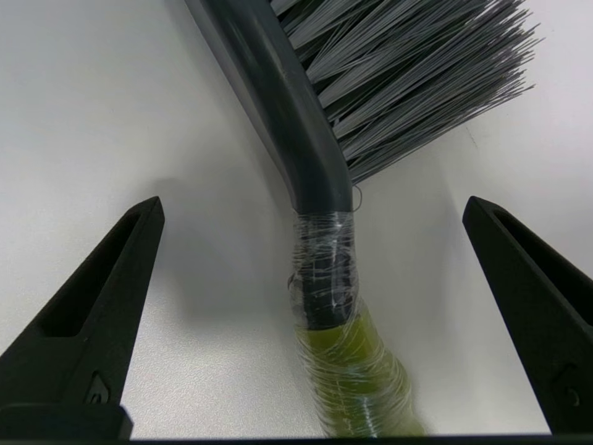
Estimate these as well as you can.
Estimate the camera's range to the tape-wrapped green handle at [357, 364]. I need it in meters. I'd estimate 0.107 meters.
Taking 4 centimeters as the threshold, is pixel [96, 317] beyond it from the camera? yes
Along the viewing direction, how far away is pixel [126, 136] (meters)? About 0.128 meters.
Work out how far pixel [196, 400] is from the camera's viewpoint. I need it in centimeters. Close to 13.0 centimeters.
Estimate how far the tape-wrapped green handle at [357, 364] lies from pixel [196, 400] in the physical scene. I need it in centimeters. It's about 5.9 centimeters.
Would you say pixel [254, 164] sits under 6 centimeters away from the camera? no
